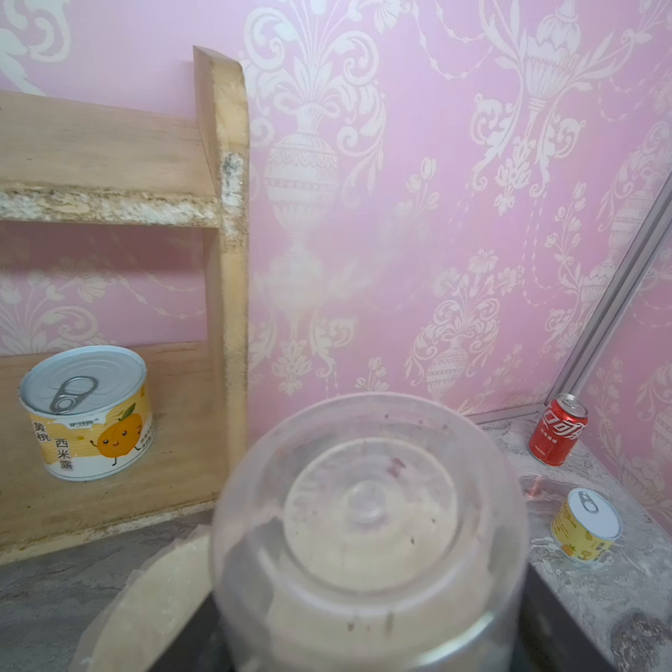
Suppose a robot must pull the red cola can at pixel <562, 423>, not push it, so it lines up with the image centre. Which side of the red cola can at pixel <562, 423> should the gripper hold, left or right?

left

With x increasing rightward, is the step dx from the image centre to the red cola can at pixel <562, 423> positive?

yes

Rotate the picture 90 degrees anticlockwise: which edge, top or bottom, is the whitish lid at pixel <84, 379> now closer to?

bottom

